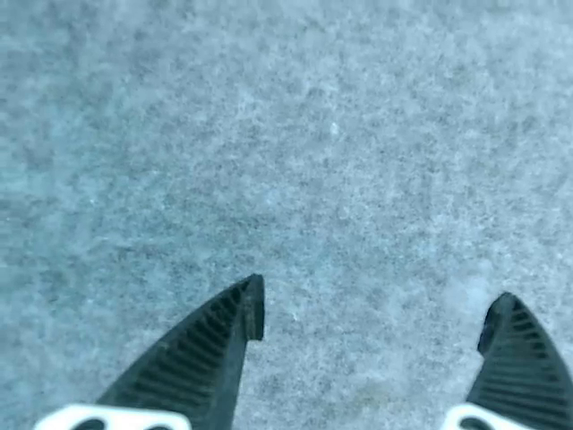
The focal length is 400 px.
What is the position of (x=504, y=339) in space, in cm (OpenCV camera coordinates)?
(4.9, 2.9, 9.7)

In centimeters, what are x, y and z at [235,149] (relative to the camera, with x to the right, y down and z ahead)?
(-2.0, -2.2, 13.3)

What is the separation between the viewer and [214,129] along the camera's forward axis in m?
0.13

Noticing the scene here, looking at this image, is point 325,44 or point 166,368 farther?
point 325,44

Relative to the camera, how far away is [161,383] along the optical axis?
0.08 metres

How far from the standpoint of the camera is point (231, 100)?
0.13 meters

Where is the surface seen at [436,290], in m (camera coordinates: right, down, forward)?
(0.049, 0.026, 0.141)

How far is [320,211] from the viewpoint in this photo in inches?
5.38

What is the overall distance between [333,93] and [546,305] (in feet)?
0.35

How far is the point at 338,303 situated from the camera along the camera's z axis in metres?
0.14

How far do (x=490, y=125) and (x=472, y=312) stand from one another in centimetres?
6.5

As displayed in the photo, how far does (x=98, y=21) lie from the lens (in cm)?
13.0

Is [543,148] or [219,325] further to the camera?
[543,148]

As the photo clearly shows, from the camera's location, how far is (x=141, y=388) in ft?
0.27

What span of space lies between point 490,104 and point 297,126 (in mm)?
68

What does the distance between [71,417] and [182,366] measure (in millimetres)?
23

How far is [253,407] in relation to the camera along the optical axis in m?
0.14

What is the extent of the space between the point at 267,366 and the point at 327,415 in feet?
0.09

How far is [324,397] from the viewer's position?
13.8cm

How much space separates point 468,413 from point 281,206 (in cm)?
8.2

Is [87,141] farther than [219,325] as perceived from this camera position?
Yes
